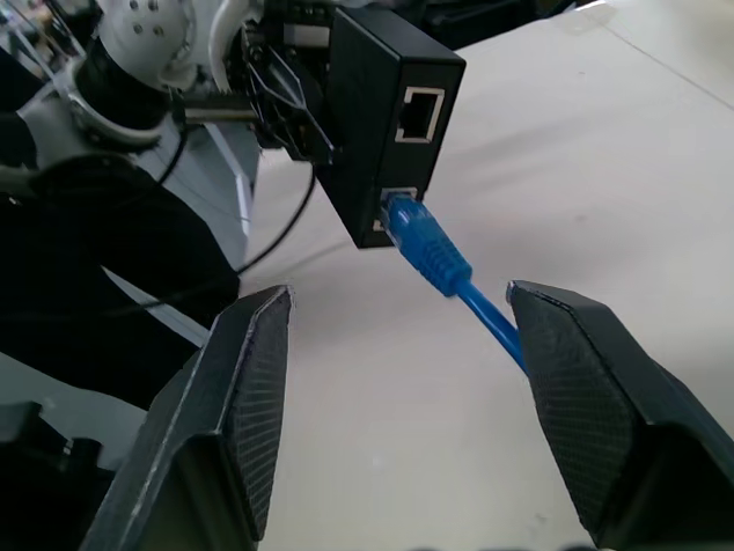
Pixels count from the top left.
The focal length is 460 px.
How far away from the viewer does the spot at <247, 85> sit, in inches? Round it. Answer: 8 inches or so.
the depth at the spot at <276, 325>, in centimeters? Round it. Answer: About 8 centimeters.
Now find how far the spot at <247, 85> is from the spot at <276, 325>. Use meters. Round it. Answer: Somewhere around 0.15 meters.
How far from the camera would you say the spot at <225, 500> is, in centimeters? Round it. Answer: It's roughly 6 centimeters from the lens.
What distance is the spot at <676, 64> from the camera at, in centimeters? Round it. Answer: Maybe 37 centimeters.
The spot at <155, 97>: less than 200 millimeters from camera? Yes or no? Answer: No
